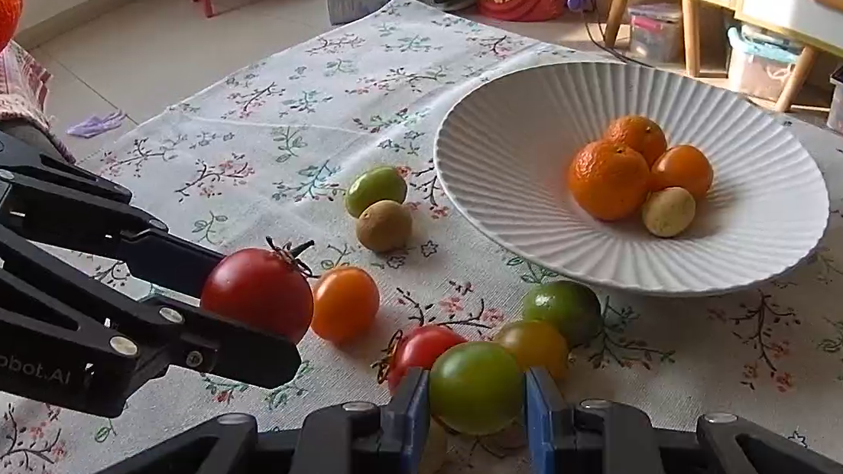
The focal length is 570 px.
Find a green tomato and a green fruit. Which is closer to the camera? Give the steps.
Green tomato: pixel (473, 379), depth ≈ 13.9 cm
Green fruit: pixel (562, 303), depth ≈ 23.0 cm
Comparison: 13.9 < 23.0
Closer: green tomato
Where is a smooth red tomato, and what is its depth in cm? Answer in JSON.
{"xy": [257, 286], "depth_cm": 16.3}
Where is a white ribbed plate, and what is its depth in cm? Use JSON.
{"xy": [507, 141], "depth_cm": 31.3}
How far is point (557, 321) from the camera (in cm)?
22.9
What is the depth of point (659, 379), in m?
0.222
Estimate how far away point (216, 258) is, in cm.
18.3
